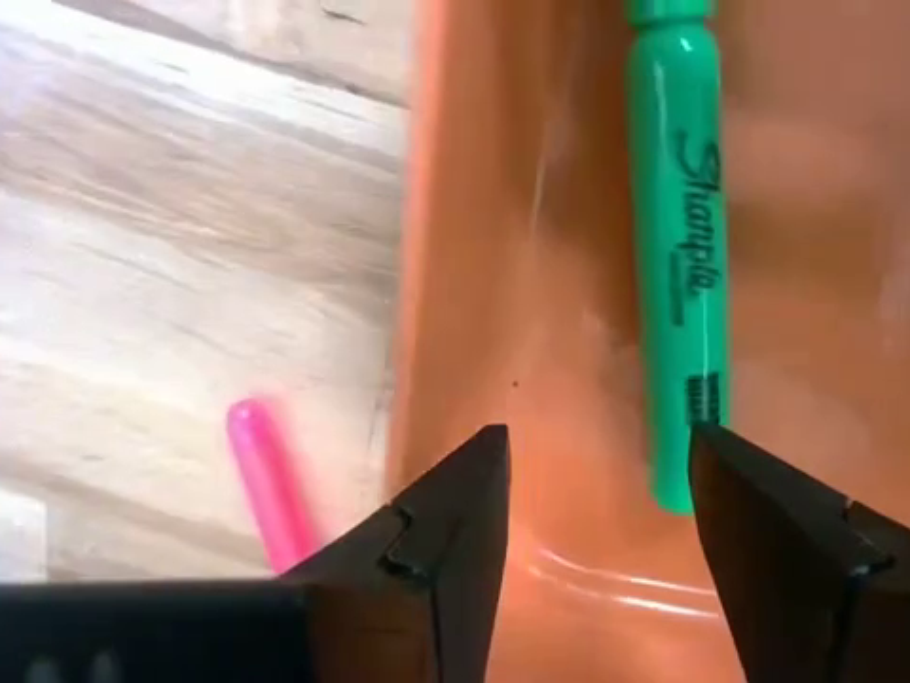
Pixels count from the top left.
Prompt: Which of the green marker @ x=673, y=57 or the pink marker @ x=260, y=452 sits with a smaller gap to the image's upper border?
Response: the green marker

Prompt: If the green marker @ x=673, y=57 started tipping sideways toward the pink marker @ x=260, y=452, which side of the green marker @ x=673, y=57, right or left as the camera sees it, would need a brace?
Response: left

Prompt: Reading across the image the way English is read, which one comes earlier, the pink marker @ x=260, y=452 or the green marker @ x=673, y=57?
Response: the pink marker

